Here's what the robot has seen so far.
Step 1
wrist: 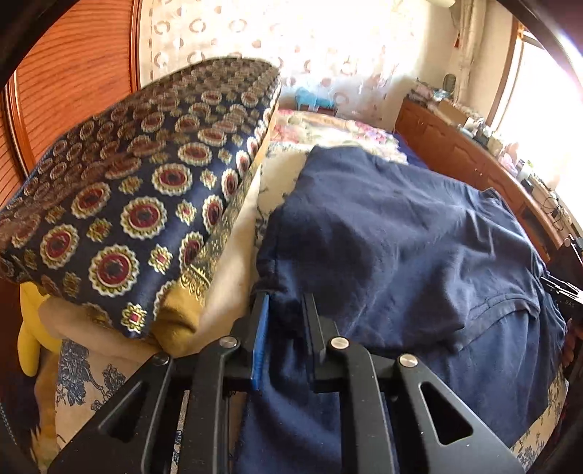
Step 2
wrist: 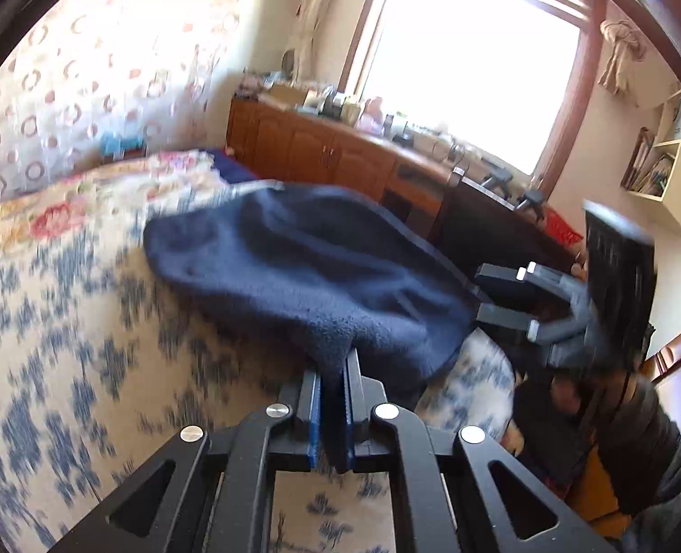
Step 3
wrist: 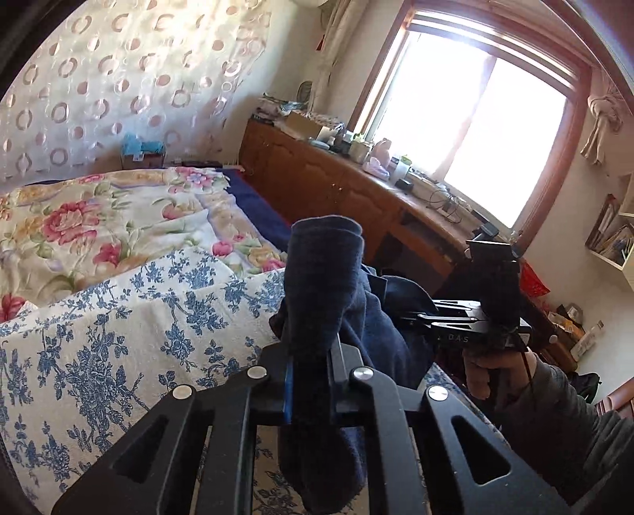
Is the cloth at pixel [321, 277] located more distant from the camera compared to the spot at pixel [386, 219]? no
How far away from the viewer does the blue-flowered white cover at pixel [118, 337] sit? about 175 mm
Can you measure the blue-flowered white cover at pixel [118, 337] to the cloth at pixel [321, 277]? about 213 mm
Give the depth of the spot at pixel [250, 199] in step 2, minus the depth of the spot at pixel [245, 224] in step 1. 146 mm
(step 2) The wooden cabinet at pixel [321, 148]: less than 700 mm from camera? no
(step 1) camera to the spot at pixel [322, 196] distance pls about 161 mm
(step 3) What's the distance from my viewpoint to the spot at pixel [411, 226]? about 1188 mm
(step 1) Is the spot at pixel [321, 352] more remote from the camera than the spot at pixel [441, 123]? no
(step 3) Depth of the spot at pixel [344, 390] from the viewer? about 76 mm
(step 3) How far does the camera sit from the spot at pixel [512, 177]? about 1028 mm
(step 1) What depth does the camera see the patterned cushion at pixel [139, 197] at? about 61 mm
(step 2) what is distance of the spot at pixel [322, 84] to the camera about 1625 mm
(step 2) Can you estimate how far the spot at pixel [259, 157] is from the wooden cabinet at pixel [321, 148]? about 579 mm
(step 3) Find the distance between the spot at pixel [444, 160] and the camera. about 1307 mm
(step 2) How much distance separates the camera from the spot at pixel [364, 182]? about 1364 mm
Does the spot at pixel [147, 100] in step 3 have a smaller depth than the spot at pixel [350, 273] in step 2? no
